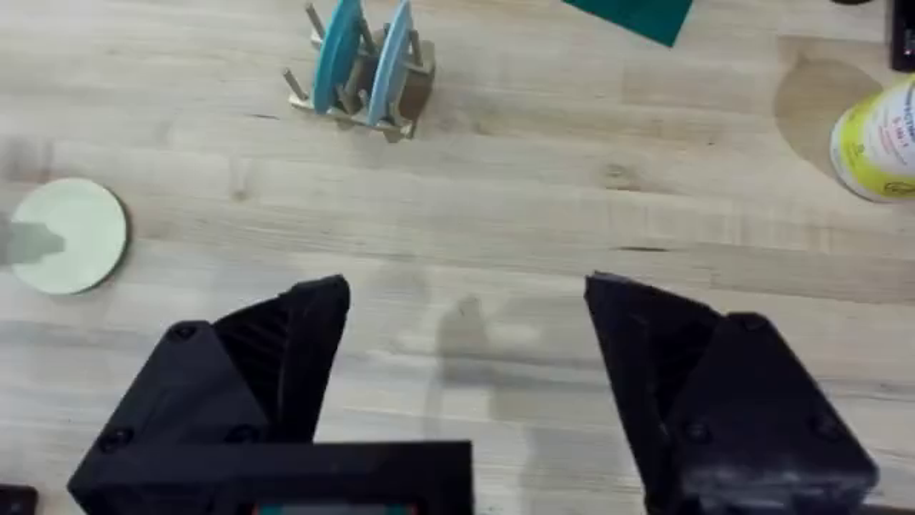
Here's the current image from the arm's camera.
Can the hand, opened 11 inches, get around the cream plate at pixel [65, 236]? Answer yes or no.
yes
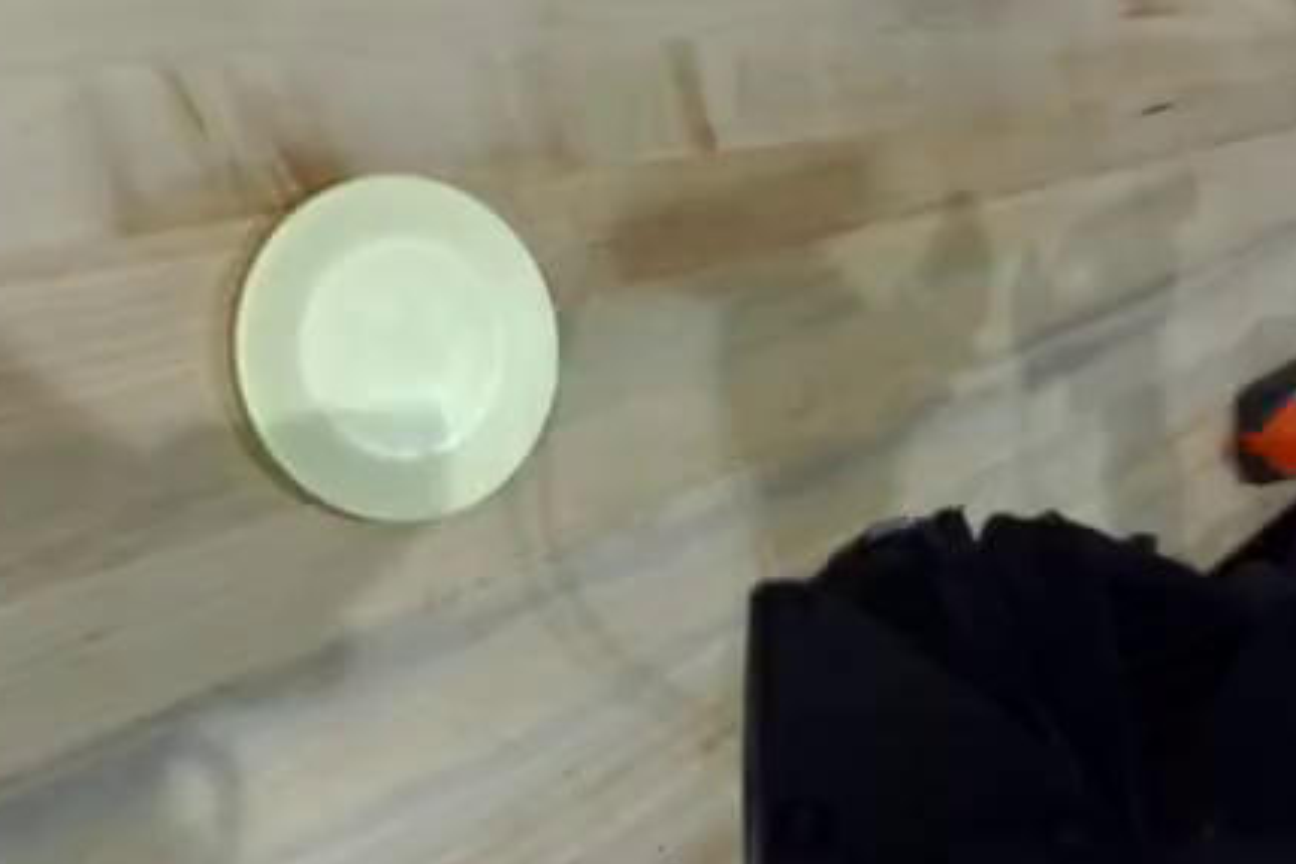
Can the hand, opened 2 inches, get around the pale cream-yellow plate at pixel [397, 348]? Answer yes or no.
no
